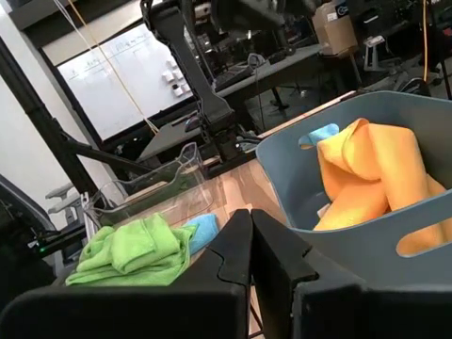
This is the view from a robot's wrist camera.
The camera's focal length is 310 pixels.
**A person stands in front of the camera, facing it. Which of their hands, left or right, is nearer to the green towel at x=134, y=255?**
right

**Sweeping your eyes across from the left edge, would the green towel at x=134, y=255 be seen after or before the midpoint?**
before

